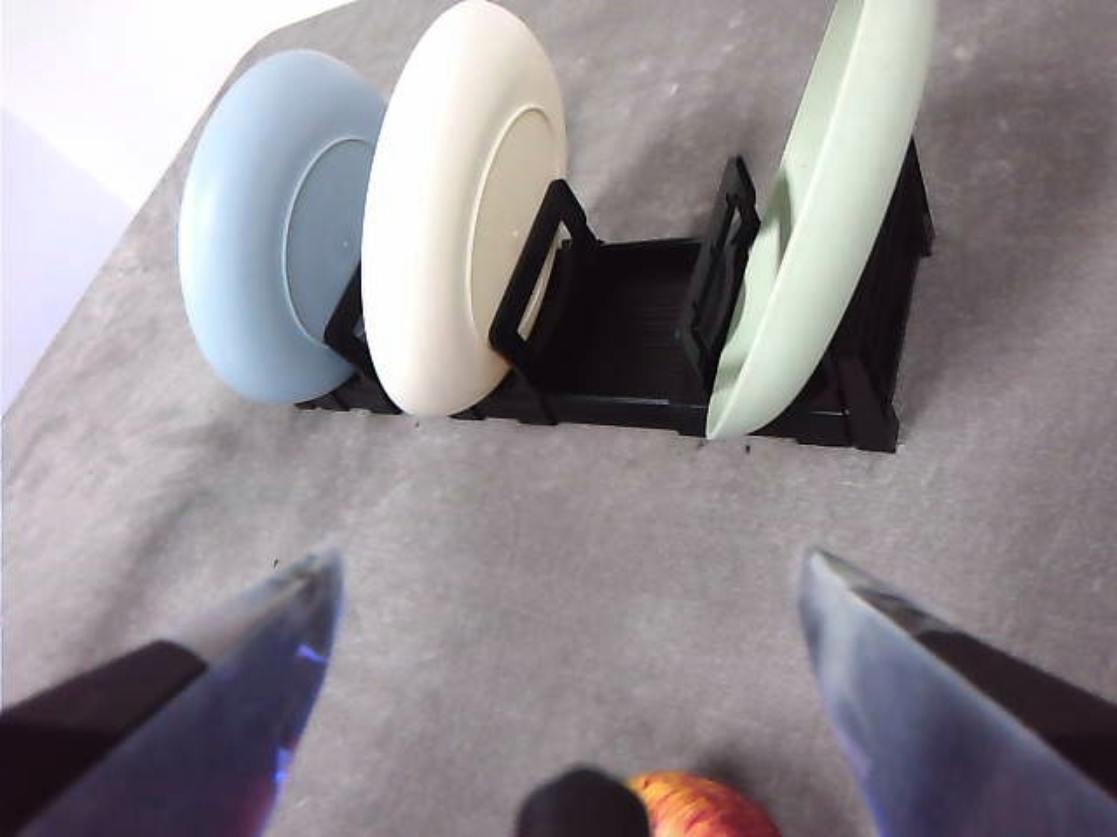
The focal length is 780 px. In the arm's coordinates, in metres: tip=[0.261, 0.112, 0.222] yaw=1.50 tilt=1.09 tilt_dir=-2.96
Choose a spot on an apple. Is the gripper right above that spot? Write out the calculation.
Apple: pixel (705, 806)
Going straight down, the gripper lands at: (819, 817)
Gap right in the image ≈ -0.025 m
Gap up in the image ≈ -0.006 m
Image right, in the arm's axes = (cos(yaw), sin(yaw)) = (cos(1.50), sin(1.50)) = (0.071, 0.997)
Image up, in the arm's axes = (-sin(yaw), cos(yaw)) = (-0.997, 0.071)
Move = gap right × image right + gap up × image up = -0.025 × (0.071, 0.997) + (-0.006) × (-0.997, 0.071) = (0.004, -0.025) m
New position = tip + move = (0.261, 0.112) + (0.004, -0.025) = (0.265, 0.087) m
Distance to move = √(0.004² + (-0.025)²) = 0.025 m
Lined up (within 0.02 m)? 0.025 ≥ 0.02, so no
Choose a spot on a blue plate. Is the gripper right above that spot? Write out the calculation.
Blue plate: pixel (262, 227)
Going straight down, the gripper lands at: (819, 817)
Gap right in the image ≈ -0.196 m
Gap up in the image ≈ 0.255 m
Image right, in the arm's axes = (cos(yaw), sin(yaw)) = (cos(1.50), sin(1.50)) = (0.071, 0.997)
Image up, in the arm's axes = (-sin(yaw), cos(yaw)) = (-0.997, 0.071)
Move = gap right × image right + gap up × image up = -0.196 × (0.071, 0.997) + 0.255 × (-0.997, 0.071) = (-0.268, -0.177) m
New position = tip + move = (0.261, 0.112) + (-0.268, -0.177) = (-0.007, -0.065) m
Distance to move = √((-0.268)² + (-0.177)²) = 0.321 m
Lined up (within 0.02 m)? 0.321 ≥ 0.02, so no
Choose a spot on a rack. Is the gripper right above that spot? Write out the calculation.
Rack: pixel (629, 332)
Going straight down, the gripper lands at: (819, 817)
Gap right in the image ≈ -0.055 m
Gap up in the image ≈ 0.247 m
Image right, in the arm's axes = (cos(yaw), sin(yaw)) = (cos(1.50), sin(1.50)) = (0.071, 0.997)
Image up, in the arm's axes = (-sin(yaw), cos(yaw)) = (-0.997, 0.071)
Move = gap right × image right + gap up × image up = -0.055 × (0.071, 0.997) + 0.247 × (-0.997, 0.071) = (-0.250, -0.037) m
New position = tip + move = (0.261, 0.112) + (-0.250, -0.037) = (0.011, 0.075) m
Distance to move = √((-0.250)² + (-0.037)²) = 0.253 m
Lined up (within 0.02 m)? 0.253 ≥ 0.02, so no
